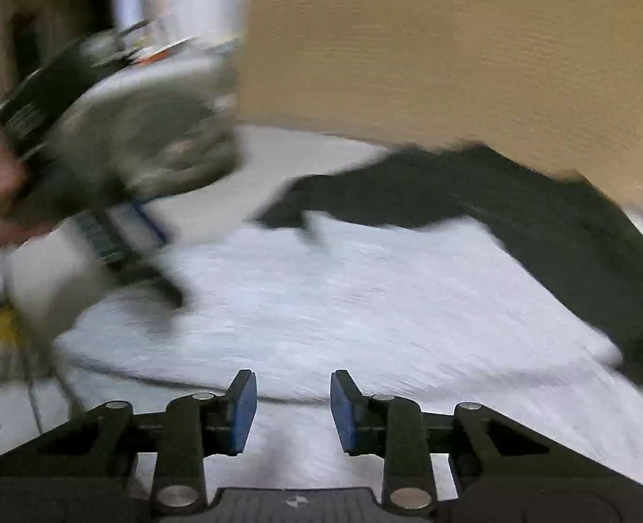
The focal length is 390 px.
Comparing the surface at (302, 248) with the surface at (151, 159), the object at greater depth is the surface at (151, 159).
The surface at (396, 234) lies at roughly 41 cm from the camera.
The Euclidean distance from the surface at (302, 248) to the surface at (396, 234) measures 10 cm.
The z-distance from the camera to the surface at (501, 341) is 28 cm.
The straight-line distance between the surface at (42, 42) and the surface at (286, 19) is 357 cm.
Seen from the camera, the surface at (179, 340) lies at a depth of 30 cm.
Judging by eye, the surface at (286, 19) is 75 cm from the camera.
Relative to the camera, the surface at (42, 42) sits at a depth of 263 cm.
